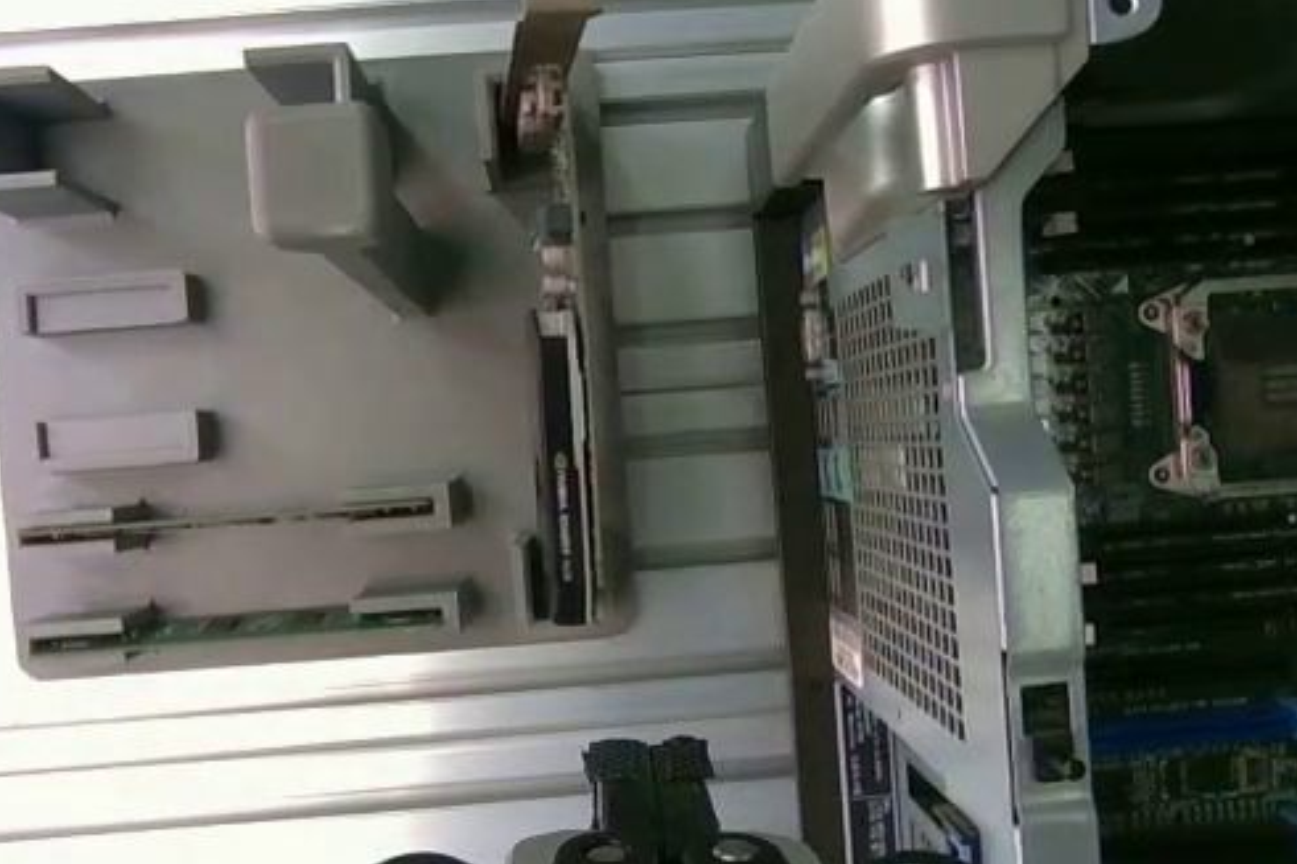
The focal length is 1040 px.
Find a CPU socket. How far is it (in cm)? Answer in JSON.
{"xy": [1293, 384], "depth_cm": 35.7}
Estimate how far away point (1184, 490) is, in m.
0.36
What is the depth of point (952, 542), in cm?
23.0
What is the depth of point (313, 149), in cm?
22.4
